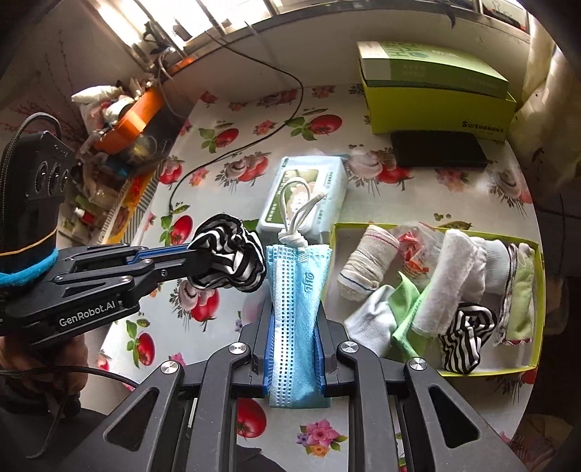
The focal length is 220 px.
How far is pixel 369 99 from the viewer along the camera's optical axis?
275mm

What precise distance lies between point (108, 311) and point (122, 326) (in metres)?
0.442

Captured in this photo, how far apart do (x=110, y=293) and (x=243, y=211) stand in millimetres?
299

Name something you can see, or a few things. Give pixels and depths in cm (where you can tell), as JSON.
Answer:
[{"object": "blue face mask", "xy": [298, 309], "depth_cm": 10.0}, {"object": "yellow tray", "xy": [541, 291]}]

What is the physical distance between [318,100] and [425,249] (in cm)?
41.5

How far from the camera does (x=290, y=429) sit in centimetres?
20.9

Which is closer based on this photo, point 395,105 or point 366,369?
point 366,369

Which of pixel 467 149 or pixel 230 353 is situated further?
pixel 467 149

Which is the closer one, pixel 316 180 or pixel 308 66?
pixel 316 180

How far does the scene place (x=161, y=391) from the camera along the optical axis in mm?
51

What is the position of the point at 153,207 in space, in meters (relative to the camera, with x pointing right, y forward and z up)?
(-0.333, 0.467, 0.096)

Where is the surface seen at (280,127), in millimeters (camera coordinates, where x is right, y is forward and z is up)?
(-21, 428, 255)

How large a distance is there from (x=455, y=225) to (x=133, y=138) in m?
0.771

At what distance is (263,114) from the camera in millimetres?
482

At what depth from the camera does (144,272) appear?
0.110 meters

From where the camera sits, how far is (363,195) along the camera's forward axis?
299 mm

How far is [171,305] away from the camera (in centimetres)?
35.2

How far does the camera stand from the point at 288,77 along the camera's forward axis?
0.430 metres
